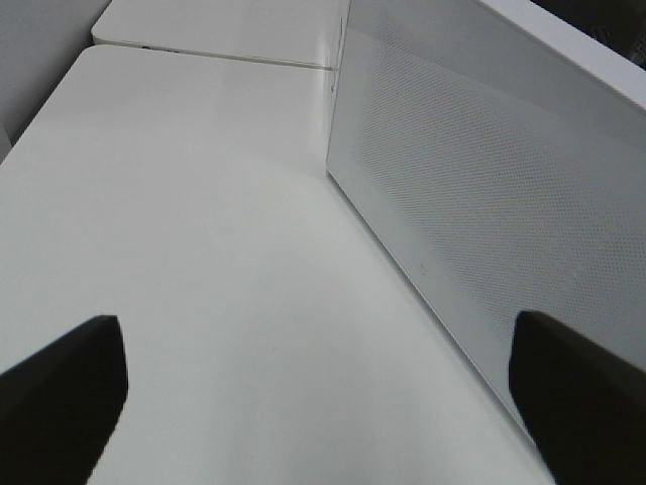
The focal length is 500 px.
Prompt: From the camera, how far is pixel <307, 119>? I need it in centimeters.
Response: Approx. 59.2 cm.

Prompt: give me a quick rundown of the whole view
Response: A plain white surface fills most of the view, with nothing lying on it. A grey, finely textured panel with a white top edge rises along the right side. Two black gripper tips poke in from the lower left and lower right.

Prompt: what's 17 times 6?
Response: 17 times 6 is 102.

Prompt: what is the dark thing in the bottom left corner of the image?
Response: It's a black, rounded tip, most likely one of the gripper's own fingers.

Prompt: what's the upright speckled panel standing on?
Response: a smooth white surface

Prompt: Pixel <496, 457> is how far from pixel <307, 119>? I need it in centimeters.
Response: Approx. 40.0 cm.

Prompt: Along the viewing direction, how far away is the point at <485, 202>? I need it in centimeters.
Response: Approx. 32.4 cm.

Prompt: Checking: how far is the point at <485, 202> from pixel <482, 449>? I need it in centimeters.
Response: Approx. 17.0 cm.

